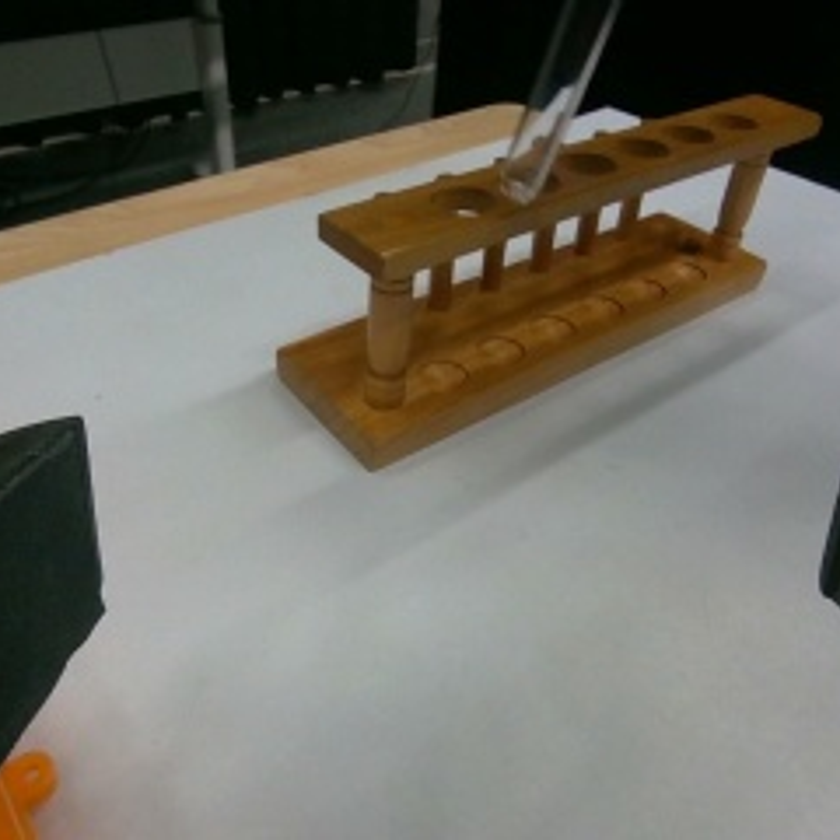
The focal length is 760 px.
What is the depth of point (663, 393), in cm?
31.4
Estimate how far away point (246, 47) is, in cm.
217.3
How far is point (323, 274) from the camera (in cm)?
37.7
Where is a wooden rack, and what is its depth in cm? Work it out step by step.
Position in the image: (547, 278)
Edge pixels: (282, 374), (818, 122)
Size in the image = √((818 - 282)² + (374 - 122)²) = 592 px
Real size ≈ 25.8 cm
Depth = focal length · real size / size in the image = 760 · 25.8 / 592 = 33.1 cm
